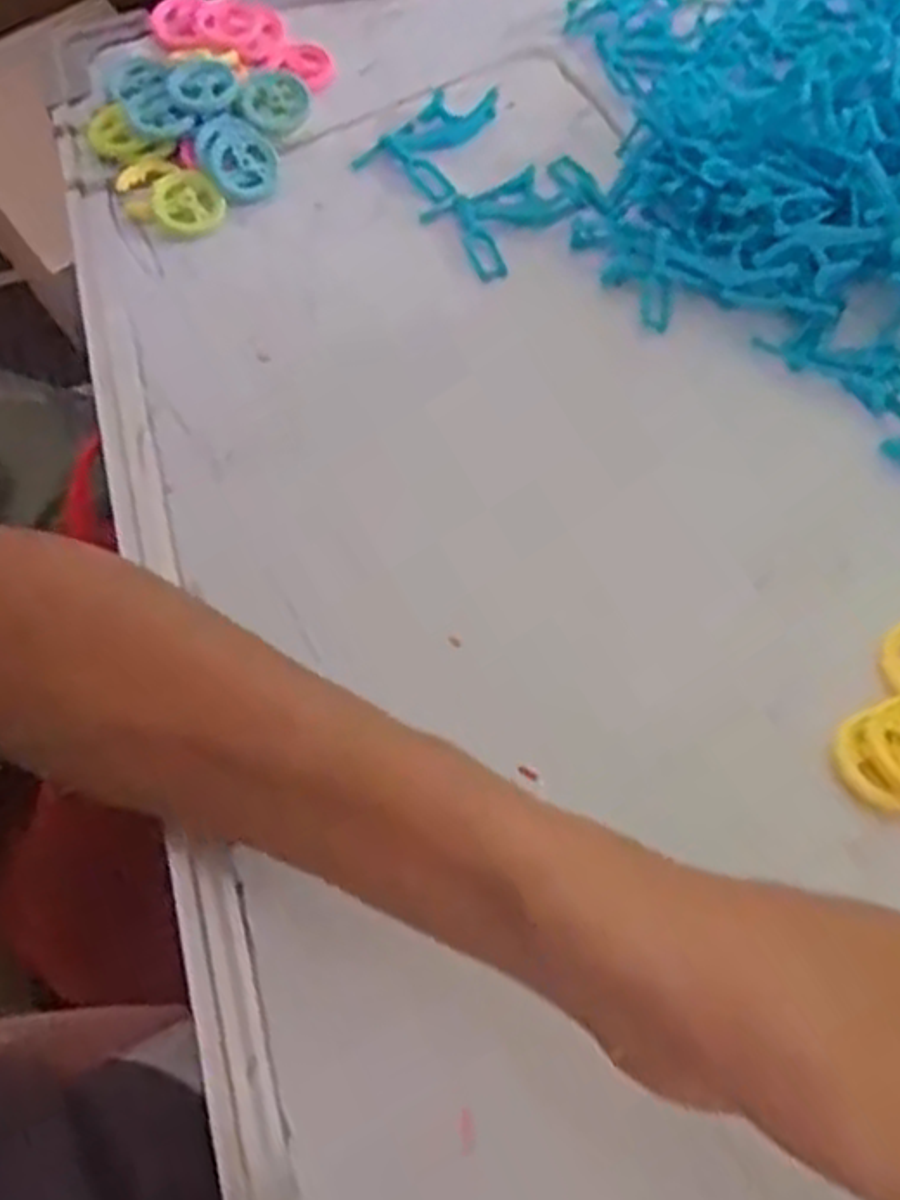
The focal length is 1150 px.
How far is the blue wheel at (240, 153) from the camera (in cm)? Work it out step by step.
Opposite edges: (234, 114), (234, 204)
Physical size ≈ 3.6 cm
Apparent size = 204 - 114 = 90 px
Distance from the camera = focal length * physical size / apparent size = 1150 * 3.6 / 90 = 46.0 cm
